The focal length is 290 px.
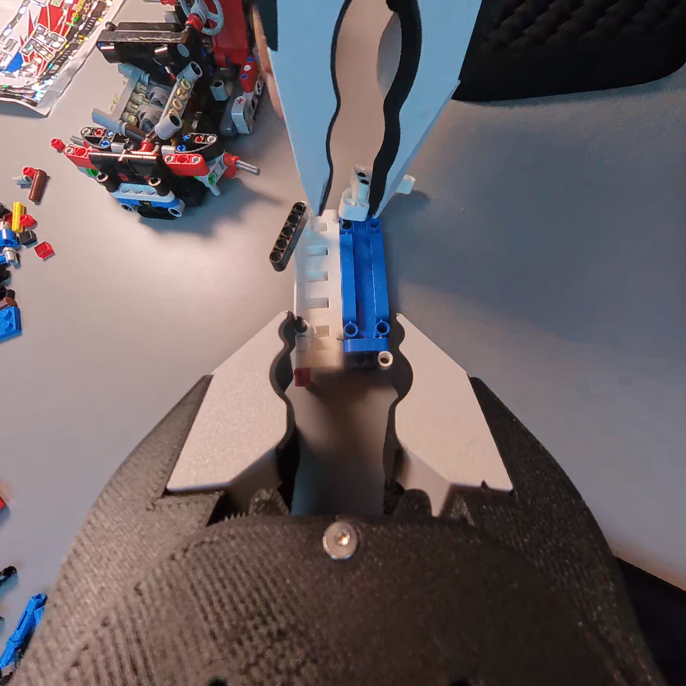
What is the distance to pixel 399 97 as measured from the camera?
118 mm

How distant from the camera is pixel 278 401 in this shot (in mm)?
83

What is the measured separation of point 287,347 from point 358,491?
0.254 ft

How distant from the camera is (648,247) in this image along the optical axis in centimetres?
15.8

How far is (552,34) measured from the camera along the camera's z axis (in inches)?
7.19

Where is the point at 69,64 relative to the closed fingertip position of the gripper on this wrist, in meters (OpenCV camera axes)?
(-0.219, -0.209, 0.078)

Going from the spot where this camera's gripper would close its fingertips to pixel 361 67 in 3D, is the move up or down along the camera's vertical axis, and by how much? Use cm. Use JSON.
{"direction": "up", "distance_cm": 19.0}

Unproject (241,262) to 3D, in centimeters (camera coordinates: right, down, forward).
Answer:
(-6.1, -4.8, 17.3)

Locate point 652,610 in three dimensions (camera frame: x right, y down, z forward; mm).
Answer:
(108, 93, 100)

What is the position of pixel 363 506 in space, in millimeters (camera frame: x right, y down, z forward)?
(9, 74, 131)

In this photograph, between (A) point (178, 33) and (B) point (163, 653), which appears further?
(A) point (178, 33)

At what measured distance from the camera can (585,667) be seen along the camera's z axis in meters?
0.038

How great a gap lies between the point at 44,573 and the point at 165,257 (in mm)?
167

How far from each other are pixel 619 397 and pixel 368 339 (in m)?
0.123

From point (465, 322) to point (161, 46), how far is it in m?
0.222

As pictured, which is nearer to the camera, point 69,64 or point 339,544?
point 339,544

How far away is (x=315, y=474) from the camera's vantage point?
0.137 meters

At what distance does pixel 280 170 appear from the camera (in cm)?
19.1

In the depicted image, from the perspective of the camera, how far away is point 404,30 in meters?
0.108

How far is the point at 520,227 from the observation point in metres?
0.167

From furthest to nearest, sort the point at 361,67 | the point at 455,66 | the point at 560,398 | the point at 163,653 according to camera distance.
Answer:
the point at 361,67
the point at 560,398
the point at 455,66
the point at 163,653

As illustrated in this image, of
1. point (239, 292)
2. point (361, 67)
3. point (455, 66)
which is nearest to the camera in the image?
point (455, 66)

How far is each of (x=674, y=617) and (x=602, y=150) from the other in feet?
0.765

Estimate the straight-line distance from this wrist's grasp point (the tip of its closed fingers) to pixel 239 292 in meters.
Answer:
0.064

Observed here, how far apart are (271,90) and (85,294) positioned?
17.0 cm

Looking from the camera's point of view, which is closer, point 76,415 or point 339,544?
point 339,544

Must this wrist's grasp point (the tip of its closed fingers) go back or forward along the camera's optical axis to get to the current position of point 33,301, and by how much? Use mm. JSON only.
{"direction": "forward", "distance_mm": 21}
